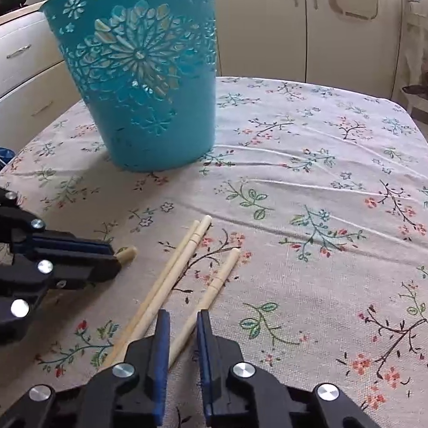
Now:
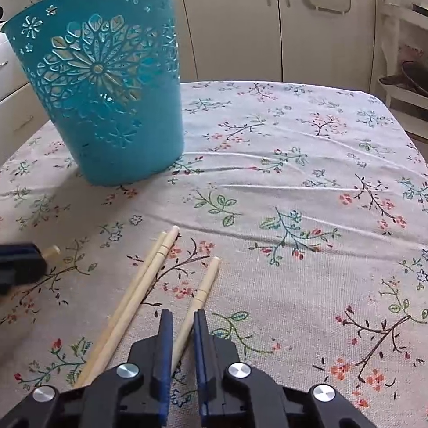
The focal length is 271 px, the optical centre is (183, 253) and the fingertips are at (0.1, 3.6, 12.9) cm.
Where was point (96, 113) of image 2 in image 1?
[134, 98]
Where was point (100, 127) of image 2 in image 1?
[136, 112]
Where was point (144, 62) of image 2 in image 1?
[185, 52]
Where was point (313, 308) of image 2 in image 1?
[339, 305]
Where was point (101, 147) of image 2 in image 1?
[136, 132]
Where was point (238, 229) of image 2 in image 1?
[268, 224]
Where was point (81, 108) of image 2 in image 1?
[119, 92]
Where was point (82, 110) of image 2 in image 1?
[120, 94]
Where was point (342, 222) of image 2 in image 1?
[367, 225]
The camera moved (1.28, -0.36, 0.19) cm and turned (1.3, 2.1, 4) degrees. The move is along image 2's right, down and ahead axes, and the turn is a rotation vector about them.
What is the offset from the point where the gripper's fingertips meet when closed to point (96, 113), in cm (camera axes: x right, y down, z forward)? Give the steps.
In image 1: (134, 98)
Lens distortion: too large to triangulate
Depth by eye ≈ 15.9 cm
Right of the camera ≈ -5.9 cm
Down from the camera ≈ -9.5 cm
From the fingertips = (right, down, depth) - fingertips = (-5.9, -9.5, 15.9) - (0.1, 3.6, 12.9) = (-6.0, -13.1, 3.0) cm
Between the fingers? no
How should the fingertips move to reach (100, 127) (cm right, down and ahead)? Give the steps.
In image 1: (136, 112)
Lens distortion: too large to triangulate
Depth by eye ≈ 16.9 cm
Right of the camera ≈ -5.9 cm
Down from the camera ≈ -8.9 cm
From the fingertips = (right, down, depth) - fingertips = (-5.9, -8.9, 16.9) - (0.1, 3.6, 12.9) = (-6.0, -12.5, 4.0) cm
Between the fingers? no
